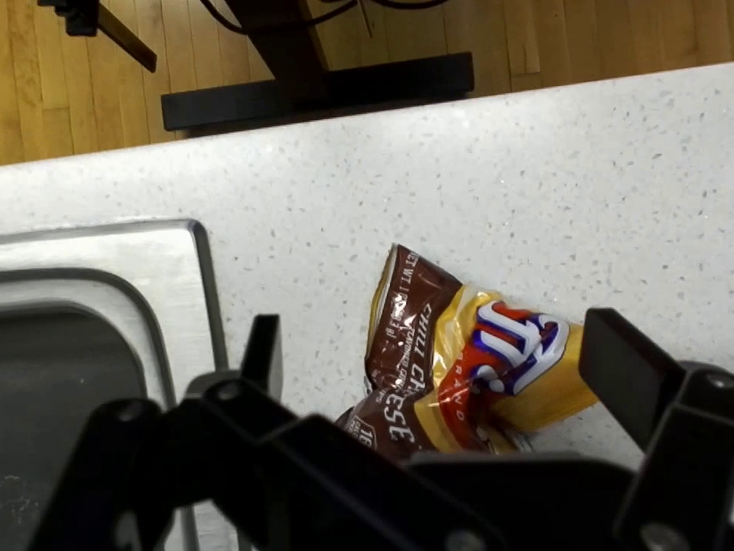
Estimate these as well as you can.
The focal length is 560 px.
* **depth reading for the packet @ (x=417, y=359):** 260 mm
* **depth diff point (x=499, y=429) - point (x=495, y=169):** -38 mm
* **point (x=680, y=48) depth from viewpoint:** 1114 mm
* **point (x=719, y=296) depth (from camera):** 284 mm
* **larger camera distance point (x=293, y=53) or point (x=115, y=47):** point (x=115, y=47)
